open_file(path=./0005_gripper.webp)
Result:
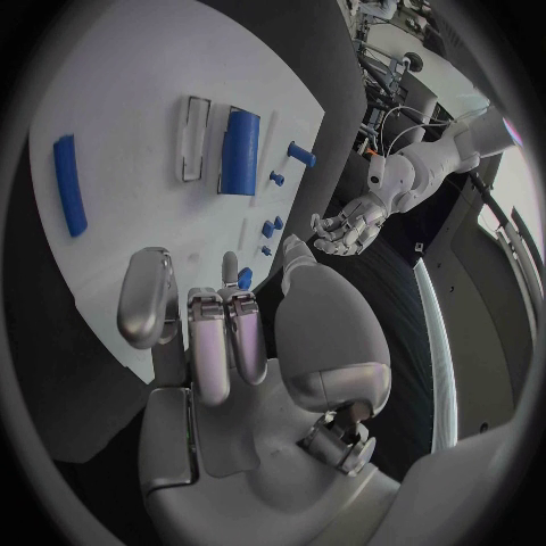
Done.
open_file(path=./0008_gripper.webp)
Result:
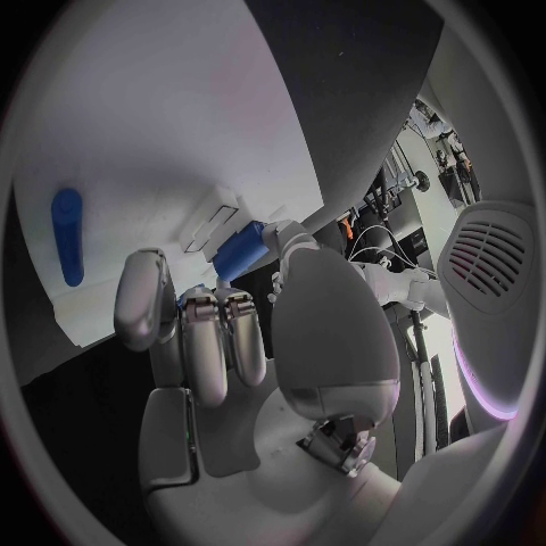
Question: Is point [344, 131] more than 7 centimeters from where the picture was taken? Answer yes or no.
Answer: Yes

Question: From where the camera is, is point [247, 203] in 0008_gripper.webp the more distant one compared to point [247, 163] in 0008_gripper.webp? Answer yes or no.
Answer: Yes

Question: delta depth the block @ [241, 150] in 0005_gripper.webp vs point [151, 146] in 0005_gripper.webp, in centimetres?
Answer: 3.4 centimeters

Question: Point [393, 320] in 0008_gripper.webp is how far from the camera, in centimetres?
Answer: 189.3 centimeters

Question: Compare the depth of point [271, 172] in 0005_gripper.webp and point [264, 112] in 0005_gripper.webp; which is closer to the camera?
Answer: Point [264, 112] in 0005_gripper.webp

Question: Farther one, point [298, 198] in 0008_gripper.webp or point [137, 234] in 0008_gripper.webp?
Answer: Point [298, 198] in 0008_gripper.webp

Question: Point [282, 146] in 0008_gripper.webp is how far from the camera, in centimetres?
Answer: 9.7 centimeters

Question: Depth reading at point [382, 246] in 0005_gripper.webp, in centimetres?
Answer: 176.0 centimeters

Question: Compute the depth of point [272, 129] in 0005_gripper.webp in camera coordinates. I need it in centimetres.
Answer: 16.1 centimeters

